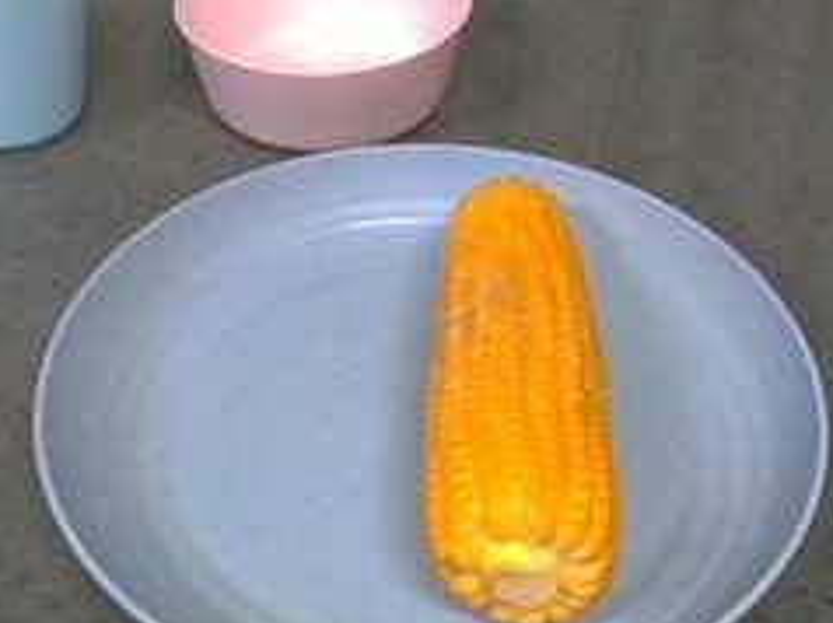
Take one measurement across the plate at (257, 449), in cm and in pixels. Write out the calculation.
True size ≈ 21.7 cm
Opposite edges: (33, 435), (831, 435)
Apparent size = 831 − 33 = 798 px
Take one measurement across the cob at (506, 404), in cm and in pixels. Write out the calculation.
True size ≈ 5.0 cm
Opposite edges: (425, 404), (610, 404)
Apparent size = 610 − 425 = 185 px
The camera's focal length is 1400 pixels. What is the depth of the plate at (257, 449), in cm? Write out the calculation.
Distance from the camera = focal length × true size / apparent size = 1400 × 21.7 / 798 = 38.1 cm
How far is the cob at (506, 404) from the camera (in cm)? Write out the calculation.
Distance from the camera = focal length × true size / apparent size = 1400 × 5.0 / 185 = 37.8 cm
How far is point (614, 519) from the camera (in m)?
0.346
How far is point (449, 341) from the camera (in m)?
0.391
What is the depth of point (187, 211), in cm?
46.3
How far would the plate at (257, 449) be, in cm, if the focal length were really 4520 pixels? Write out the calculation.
Distance from the camera = focal length × true size / apparent size = 4520 × 21.7 / 798 = 122.9 cm
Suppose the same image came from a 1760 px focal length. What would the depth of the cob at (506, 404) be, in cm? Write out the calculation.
Distance from the camera = focal length × true size / apparent size = 1760 × 5.0 / 185 = 47.6 cm
